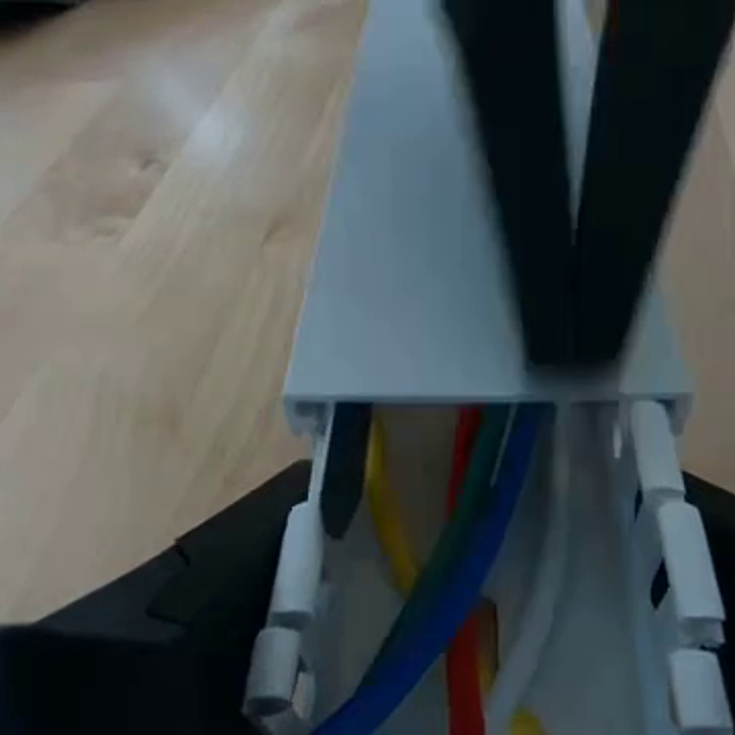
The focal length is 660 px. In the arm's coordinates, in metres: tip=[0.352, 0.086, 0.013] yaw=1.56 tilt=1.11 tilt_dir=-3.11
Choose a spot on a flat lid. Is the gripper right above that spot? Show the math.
Flat lid: pixel (423, 266)
Going straight down, the gripper lands at: (488, 488)
Gap right in the image ≈ -0.007 m
Gap up in the image ≈ 0.019 m
Image right, in the arm's axes = (cos(yaw), sin(yaw)) = (cos(1.56), sin(1.56)) = (0.011, 1.000)
Image up, in the arm's axes = (-sin(yaw), cos(yaw)) = (-1.000, 0.011)
Move = gap right × image right + gap up × image up = -0.007 × (0.011, 1.000) + 0.019 × (-1.000, 0.011) = (-0.019, -0.007) m
New position = tip + move = (0.352, 0.086) + (-0.019, -0.007) = (0.333, 0.079) m
Length of the move = √((-0.019)² + (-0.007)²) = 0.02025 m
Lined up (within 0.02 m)? 0.02025 ≥ 0.02, so no
